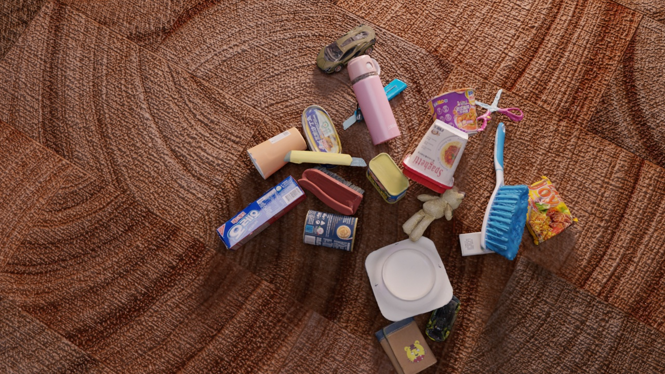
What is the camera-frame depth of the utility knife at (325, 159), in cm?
105.3
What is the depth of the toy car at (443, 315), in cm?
101.5
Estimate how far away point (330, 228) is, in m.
1.004
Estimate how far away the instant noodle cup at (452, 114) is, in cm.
107.0
